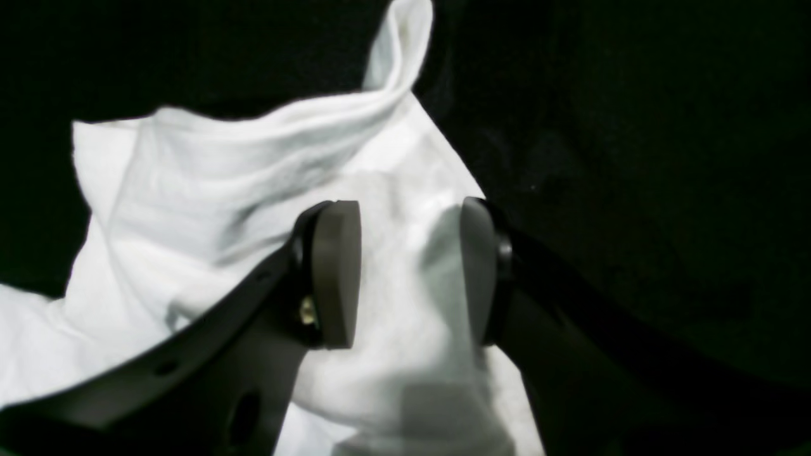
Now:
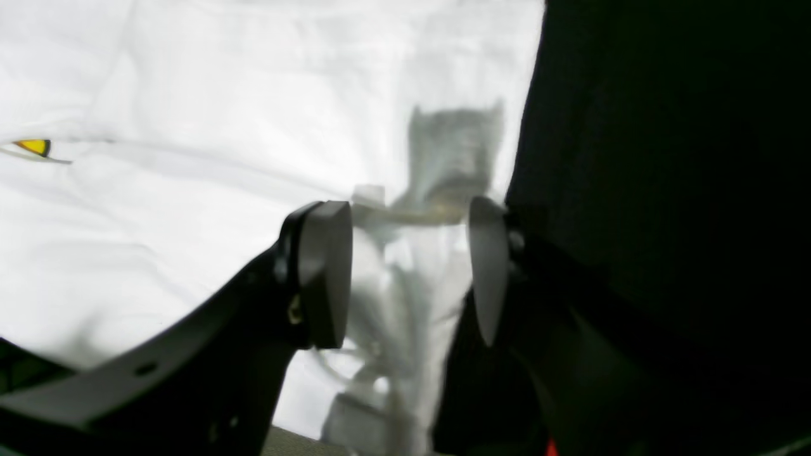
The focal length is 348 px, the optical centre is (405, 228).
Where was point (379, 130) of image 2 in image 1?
out of view
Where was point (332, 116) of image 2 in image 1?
out of view
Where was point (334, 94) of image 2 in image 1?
out of view
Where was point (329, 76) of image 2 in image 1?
out of view
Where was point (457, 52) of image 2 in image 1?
out of view
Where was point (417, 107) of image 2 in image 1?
out of view
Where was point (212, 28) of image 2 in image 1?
out of view
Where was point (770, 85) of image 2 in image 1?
out of view
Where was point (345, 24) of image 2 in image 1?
out of view
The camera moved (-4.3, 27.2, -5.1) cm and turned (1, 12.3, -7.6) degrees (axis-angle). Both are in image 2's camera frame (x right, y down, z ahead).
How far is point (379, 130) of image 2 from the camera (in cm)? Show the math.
Match in image 1: out of view, so can't triangulate
Depth ~ 15.6 cm
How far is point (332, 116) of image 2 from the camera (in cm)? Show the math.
Match in image 1: out of view, so can't triangulate
Depth ~ 15.7 cm
